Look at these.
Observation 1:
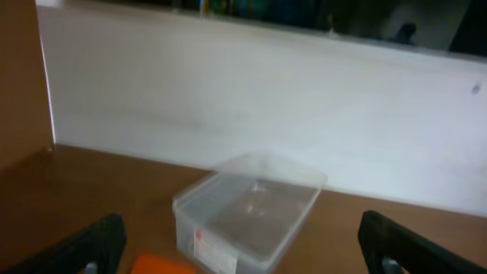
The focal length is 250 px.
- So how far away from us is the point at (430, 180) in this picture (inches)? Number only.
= 26.1
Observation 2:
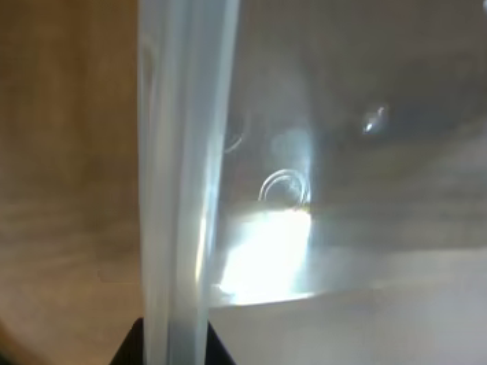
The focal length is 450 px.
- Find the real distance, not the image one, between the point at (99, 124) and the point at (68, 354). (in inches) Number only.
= 4.5
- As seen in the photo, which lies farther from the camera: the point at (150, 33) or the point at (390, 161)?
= point at (390, 161)
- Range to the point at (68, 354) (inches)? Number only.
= 7.9
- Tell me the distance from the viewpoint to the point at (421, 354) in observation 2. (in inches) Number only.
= 10.6
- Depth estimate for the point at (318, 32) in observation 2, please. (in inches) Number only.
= 6.8
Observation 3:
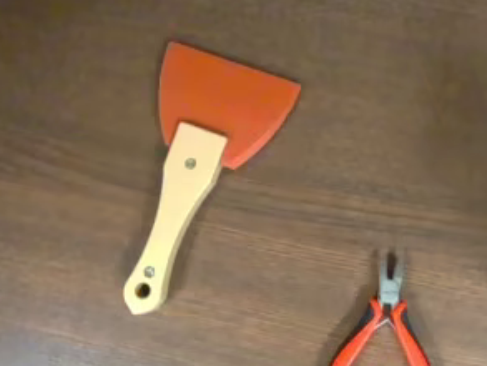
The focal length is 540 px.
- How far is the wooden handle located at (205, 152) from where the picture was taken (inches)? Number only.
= 14.3
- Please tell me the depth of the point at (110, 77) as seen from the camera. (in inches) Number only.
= 15.9
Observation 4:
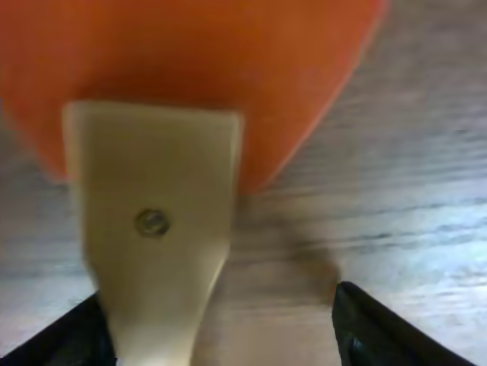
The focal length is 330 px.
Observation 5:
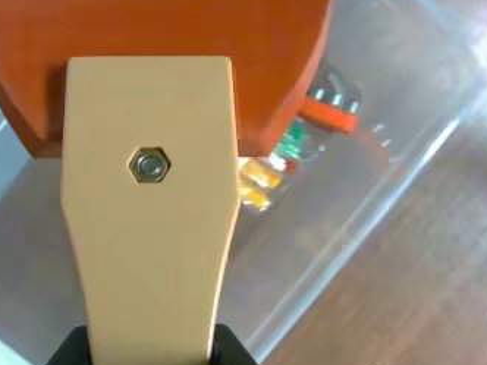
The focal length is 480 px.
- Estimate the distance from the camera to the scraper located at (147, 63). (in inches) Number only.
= 3.0
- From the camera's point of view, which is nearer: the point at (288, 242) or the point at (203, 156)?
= point at (203, 156)
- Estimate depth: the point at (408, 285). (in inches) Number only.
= 14.8
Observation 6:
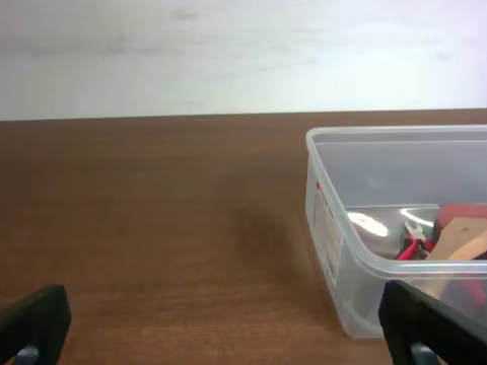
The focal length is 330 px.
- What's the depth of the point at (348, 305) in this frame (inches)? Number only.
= 9.9
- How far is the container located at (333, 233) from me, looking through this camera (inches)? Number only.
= 10.3
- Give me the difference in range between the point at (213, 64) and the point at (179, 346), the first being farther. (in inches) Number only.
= 12.4
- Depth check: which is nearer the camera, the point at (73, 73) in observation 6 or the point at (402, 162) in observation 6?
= point at (402, 162) in observation 6
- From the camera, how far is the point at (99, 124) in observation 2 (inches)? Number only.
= 6.4
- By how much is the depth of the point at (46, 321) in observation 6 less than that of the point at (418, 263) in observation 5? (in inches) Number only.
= 11.6
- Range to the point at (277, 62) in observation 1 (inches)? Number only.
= 22.8
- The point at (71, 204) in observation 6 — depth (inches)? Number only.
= 15.5
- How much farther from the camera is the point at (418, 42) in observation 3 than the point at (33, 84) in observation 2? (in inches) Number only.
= 8.4
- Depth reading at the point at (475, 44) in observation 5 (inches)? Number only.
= 14.7
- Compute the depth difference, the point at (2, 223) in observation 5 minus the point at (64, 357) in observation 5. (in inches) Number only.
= 9.4
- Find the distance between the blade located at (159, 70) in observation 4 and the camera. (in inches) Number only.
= 2.5
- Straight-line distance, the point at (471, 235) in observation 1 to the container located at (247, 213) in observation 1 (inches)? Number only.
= 22.1
